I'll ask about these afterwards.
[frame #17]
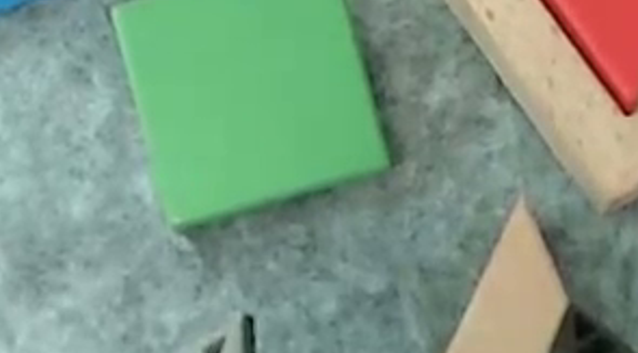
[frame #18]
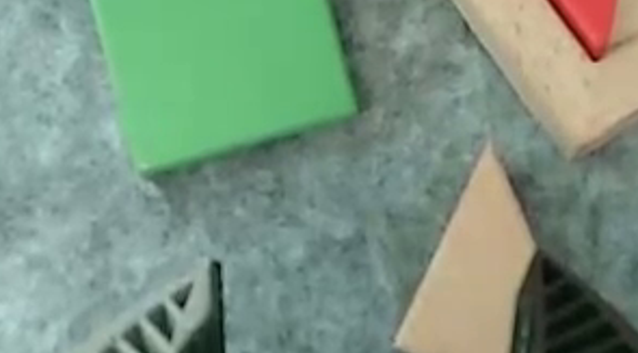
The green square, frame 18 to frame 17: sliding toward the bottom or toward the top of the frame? Toward the bottom
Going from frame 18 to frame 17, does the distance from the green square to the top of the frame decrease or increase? Increase
